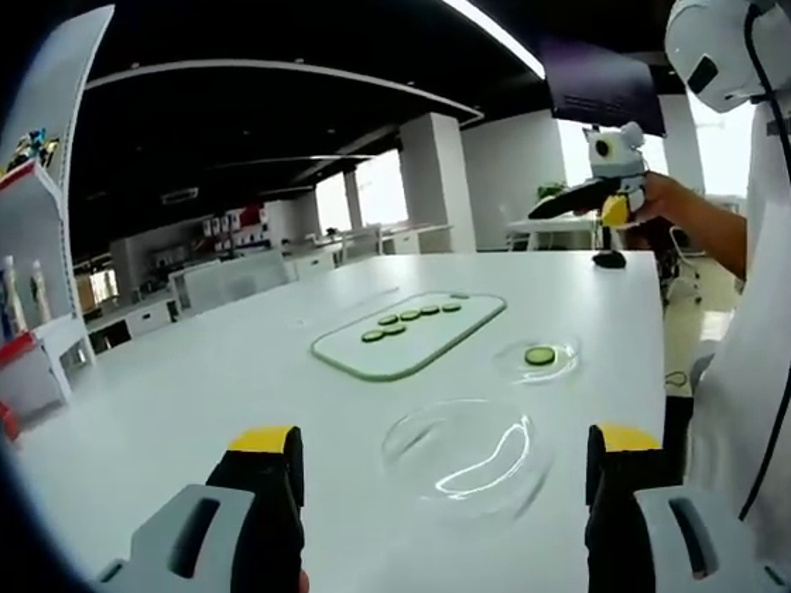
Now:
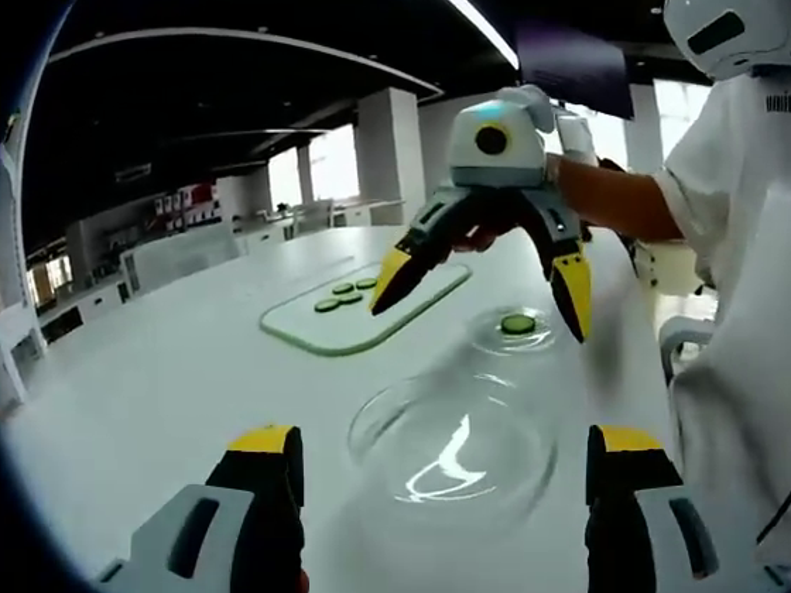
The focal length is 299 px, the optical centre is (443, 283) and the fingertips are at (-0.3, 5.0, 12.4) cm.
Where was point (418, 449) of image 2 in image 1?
[445, 462]
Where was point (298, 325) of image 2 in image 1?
[346, 353]
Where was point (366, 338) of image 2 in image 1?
[407, 365]
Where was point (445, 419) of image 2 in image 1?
[470, 438]
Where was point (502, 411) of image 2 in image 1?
[519, 433]
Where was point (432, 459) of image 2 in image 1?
[455, 471]
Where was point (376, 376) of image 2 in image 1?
[414, 399]
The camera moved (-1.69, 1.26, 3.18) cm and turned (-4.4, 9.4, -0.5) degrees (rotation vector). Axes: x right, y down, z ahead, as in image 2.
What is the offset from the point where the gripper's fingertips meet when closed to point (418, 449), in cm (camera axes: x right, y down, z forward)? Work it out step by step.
In image 1: (445, 462)
Lens distortion: too large to triangulate
Depth: about 15.2 cm
Right of the camera: about -1.4 cm
Down from the camera: about 9.5 cm
From the fingertips = (right, down, depth) - fingertips = (-1.4, 9.5, 15.2) - (-0.3, 5.0, 12.4) = (-1.1, 4.5, 2.8) cm
Between the fingers? no
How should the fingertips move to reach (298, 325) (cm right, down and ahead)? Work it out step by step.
In image 1: (346, 353)
Lens distortion: small
Corrected for the turn = (346, 353) rotated by (4.4, -9.4, 0.5) degrees = (290, 332)
Disparity in x = 290 - 298 = -8 px, too small to triangulate
Depth: about 31.2 cm
Right of the camera: about -16.5 cm
Down from the camera: about 4.8 cm
From the fingertips = (right, down, depth) - fingertips = (-16.5, 4.8, 31.2) - (-0.3, 5.0, 12.4) = (-16.2, -0.2, 18.8) cm
Between the fingers? no
